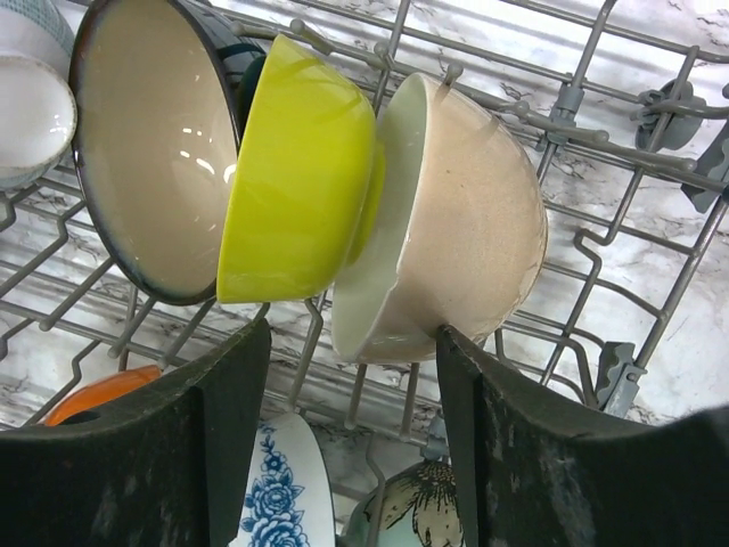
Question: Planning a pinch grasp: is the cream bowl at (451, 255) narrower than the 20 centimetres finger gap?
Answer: Yes.

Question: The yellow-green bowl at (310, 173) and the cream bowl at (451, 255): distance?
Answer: ~5.4 centimetres.

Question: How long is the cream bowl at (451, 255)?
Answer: ~9.3 centimetres.

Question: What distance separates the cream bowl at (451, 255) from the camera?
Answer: ~14.1 centimetres.

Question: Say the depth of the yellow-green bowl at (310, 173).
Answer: ~15.0 centimetres.

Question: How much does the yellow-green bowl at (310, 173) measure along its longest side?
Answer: ~8.9 centimetres.

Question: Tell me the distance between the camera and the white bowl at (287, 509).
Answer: ~19.6 centimetres.

